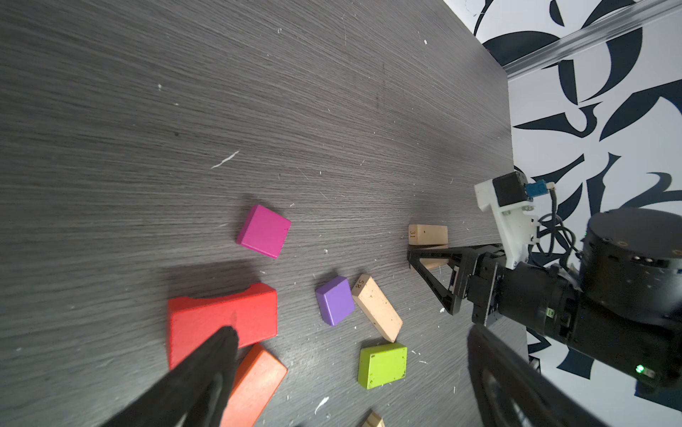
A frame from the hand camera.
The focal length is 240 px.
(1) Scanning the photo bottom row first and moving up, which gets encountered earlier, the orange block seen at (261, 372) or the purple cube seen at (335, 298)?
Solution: The orange block
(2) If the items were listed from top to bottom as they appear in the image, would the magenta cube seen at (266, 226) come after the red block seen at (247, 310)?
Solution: No
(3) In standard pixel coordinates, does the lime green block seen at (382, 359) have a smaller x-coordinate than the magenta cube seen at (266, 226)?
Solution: No
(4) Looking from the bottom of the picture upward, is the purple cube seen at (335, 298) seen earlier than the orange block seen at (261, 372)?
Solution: No
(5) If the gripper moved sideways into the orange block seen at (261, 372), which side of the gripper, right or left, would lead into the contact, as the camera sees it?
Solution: Left
